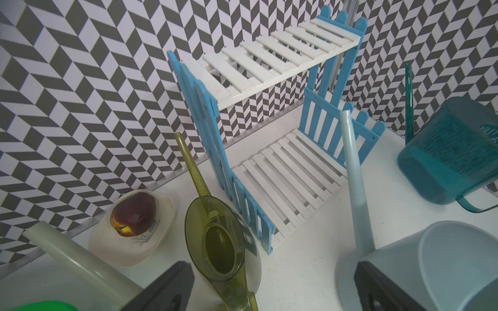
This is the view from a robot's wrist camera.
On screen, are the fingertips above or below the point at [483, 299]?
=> Above
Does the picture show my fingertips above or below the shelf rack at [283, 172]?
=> Below
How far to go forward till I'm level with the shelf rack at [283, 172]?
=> About 14 in
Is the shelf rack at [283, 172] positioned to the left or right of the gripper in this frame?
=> Right
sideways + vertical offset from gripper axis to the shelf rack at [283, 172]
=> Right: 3 in, down: 6 in
